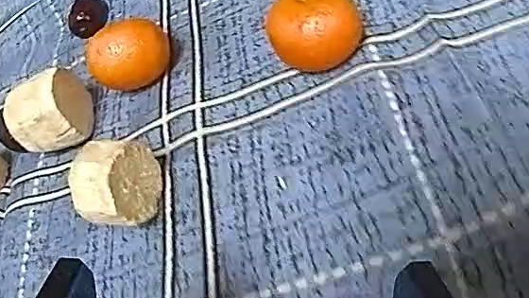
If the robot turned its wrist camera as little as possible so that the pale chunk just slipped out of view, would it turn right or left?
Options: left | right
Answer: right
To push the pale chunk off the nearer of the photo's left and right edges, which side of it do I poke, right or left?
Options: right | left
Answer: right
